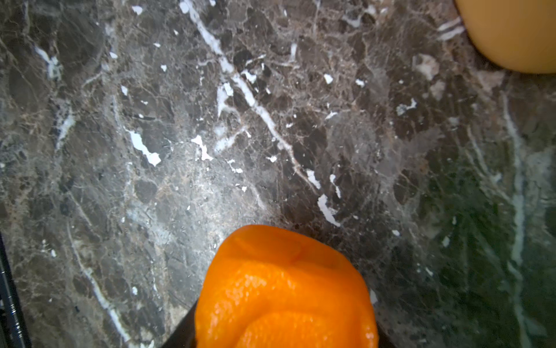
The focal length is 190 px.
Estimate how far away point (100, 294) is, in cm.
14.5
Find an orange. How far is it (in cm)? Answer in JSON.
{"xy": [296, 282], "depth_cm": 6.3}
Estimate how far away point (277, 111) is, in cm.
13.0
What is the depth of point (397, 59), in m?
0.122
